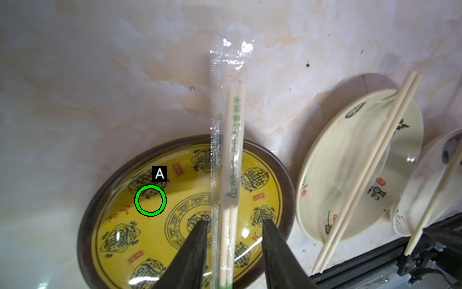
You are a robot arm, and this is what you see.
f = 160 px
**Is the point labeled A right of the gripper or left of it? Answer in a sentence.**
To bring the tool in line with the point labeled A, nudge it left.

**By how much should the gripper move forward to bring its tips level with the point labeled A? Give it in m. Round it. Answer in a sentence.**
Along where the gripper points, the separation between its tips and the point labeled A is 0.02 m.

